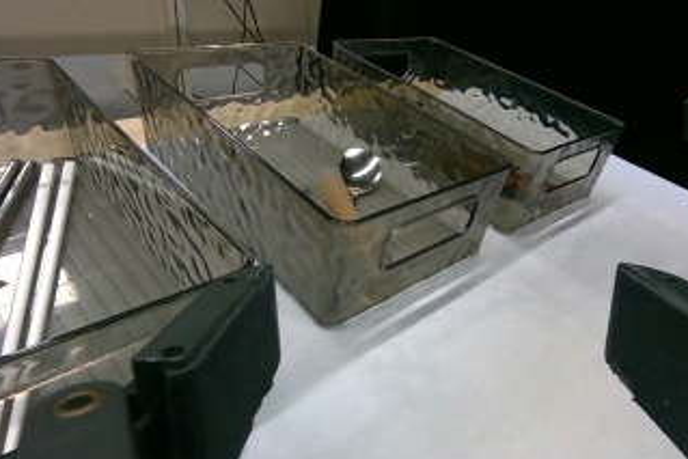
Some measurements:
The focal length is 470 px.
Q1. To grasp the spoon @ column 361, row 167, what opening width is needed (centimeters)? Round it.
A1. 3

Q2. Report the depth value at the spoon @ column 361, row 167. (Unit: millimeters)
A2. 375

